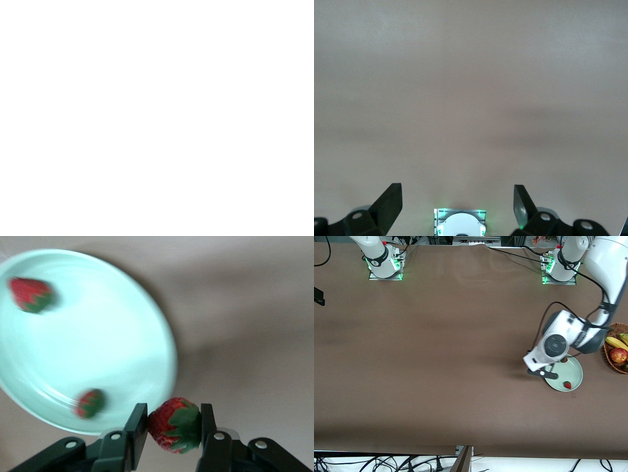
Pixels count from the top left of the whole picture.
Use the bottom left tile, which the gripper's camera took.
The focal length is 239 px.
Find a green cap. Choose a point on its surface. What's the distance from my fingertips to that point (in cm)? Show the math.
Where the fingertips would meet: pixel (173, 417), depth ≈ 16.4 cm
Green cap: pixel (173, 424), depth ≈ 14.2 cm
Forward = object depth - fingertip depth = 14.2 - 16.4 = -2.2 cm
Right of the fingertips ≈ 0.2 cm
Down from the fingertips ≈ -0.4 cm
Distance = √(forward² + right² + down²) = √((-2.2)² + 0.2² + (-0.4)²) = 2.2 cm
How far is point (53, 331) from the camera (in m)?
0.253
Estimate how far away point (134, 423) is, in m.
0.133
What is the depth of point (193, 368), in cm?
25.3
